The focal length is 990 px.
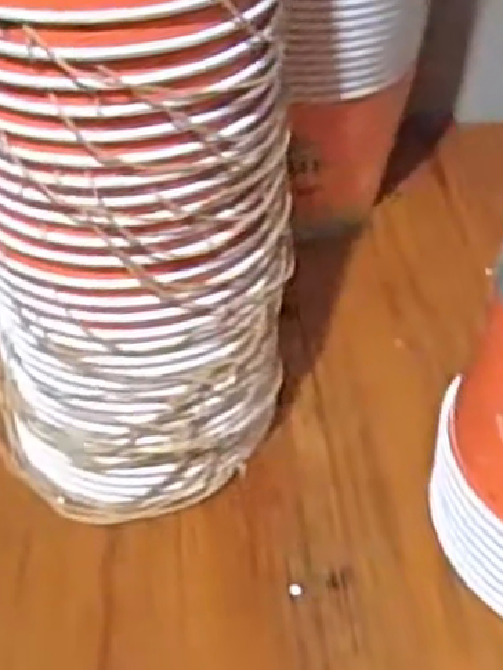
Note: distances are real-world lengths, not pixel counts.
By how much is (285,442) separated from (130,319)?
0.526 feet

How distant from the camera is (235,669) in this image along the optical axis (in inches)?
20.05

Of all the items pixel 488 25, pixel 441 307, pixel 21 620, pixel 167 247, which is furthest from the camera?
pixel 488 25

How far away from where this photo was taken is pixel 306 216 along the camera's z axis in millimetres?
748

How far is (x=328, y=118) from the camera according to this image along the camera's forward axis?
0.728 meters

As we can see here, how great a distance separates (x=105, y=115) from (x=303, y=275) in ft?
1.099

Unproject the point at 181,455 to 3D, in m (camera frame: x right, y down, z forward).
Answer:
(-0.039, 0.065, 0.558)

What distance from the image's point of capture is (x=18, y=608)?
20.86 inches

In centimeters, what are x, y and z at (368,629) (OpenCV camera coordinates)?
(5.7, 14.4, 52.6)

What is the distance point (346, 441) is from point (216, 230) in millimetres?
193

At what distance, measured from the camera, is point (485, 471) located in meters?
0.507

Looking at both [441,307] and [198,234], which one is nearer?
[198,234]

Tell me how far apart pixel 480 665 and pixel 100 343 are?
0.240 meters

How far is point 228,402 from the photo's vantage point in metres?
0.551

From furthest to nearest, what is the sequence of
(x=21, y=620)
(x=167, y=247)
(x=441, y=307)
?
(x=441, y=307)
(x=21, y=620)
(x=167, y=247)

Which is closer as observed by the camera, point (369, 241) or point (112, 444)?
point (112, 444)

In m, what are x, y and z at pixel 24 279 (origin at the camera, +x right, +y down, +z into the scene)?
(-0.114, -0.027, 0.489)

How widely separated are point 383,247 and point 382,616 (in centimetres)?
31.3

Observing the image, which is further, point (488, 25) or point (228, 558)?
point (488, 25)

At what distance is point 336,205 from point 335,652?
347 mm

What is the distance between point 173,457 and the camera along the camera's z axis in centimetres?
55.7

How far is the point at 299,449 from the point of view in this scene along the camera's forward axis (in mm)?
611

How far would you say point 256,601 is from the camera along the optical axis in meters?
0.537
